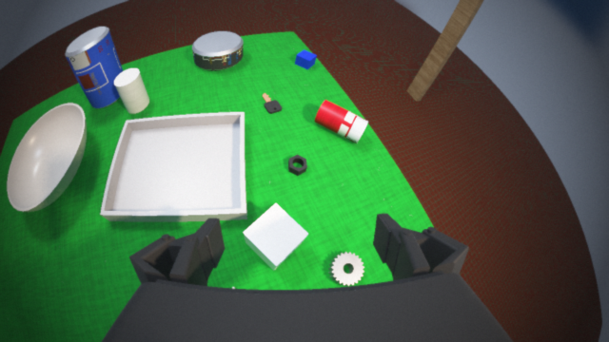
Q: Does the battery seen at <341, 121> lie farther from the camera than the cube seen at <274, 236>? Write 1 for yes and 0 for no.
A: 1
Q: Tell me the distance from the viewpoint to the tray seen at <178, 169>.
A: roughly 228 millimetres
Q: Which object, the block seen at <305, 59> or the gear seen at <352, 267>, has more distance to the camera?
A: the block
Q: What's the camera-distance offset of the point at <422, 190> beyond the key seen at <271, 104>?
A: roughly 1055 millimetres
Q: Which of the point at <120, 213> and the cylinder seen at <132, 90> is at the front, depth-wise?
A: the point at <120, 213>
Q: Please compute the straight-line distance between the block seen at <305, 59> and the nut seen at <300, 161>.
A: roughly 193 millimetres
Q: Is the point at <484, 264> nearer to the point the photo was taken from than the nut seen at <300, 161>? Write 1 for yes and 0 for no.
A: 0
Q: How far away from the viewer does the point at <370, 108> sit?
A: roughly 1651 millimetres
